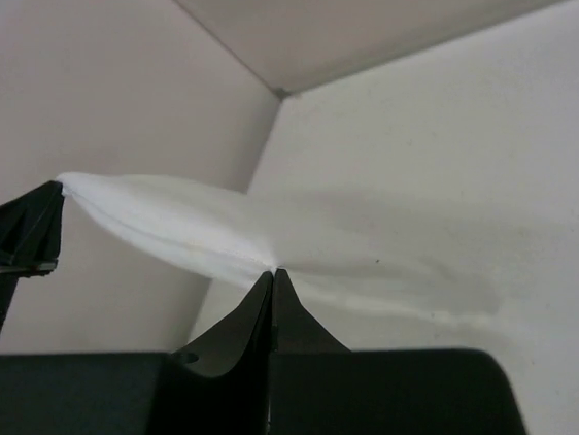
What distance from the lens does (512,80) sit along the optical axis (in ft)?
1.942

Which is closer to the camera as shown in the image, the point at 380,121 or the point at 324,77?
the point at 380,121

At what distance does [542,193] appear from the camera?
0.489m

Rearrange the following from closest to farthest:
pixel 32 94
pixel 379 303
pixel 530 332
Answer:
pixel 530 332, pixel 379 303, pixel 32 94

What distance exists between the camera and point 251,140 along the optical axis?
42.99 inches

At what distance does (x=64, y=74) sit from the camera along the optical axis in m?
0.777

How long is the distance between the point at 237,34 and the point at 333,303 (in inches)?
26.53

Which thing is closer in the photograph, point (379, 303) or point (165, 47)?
point (379, 303)

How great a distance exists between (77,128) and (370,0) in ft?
1.986

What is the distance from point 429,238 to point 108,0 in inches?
30.92

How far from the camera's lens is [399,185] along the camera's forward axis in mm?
653

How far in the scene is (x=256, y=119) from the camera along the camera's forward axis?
110.4cm

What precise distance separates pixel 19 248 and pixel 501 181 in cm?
56.2

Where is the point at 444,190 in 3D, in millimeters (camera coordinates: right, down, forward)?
(225, -39, 589)

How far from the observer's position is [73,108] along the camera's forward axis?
31.07 inches

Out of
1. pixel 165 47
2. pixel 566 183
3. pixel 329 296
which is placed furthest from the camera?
pixel 165 47

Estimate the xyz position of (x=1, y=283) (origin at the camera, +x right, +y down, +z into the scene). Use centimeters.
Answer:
(-28.1, 6.5, 38.9)

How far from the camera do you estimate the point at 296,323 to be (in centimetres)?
9.6

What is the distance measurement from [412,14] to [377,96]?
152 mm

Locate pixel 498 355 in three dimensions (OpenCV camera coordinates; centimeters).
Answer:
(23.1, 15.3, 44.3)

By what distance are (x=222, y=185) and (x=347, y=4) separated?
1.631 feet

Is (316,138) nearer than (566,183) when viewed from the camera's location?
No

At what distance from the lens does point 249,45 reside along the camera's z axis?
97.3cm
